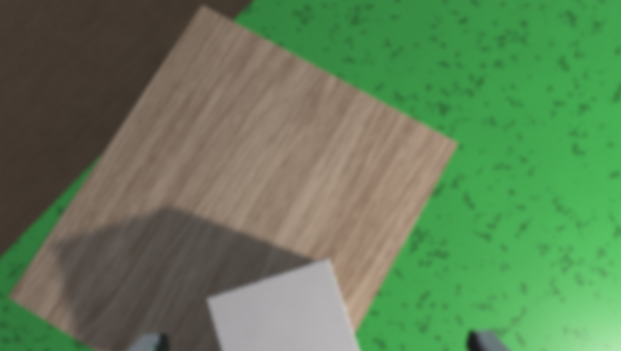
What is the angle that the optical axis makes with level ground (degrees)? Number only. 76
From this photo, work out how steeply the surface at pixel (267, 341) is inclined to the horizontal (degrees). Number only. 0
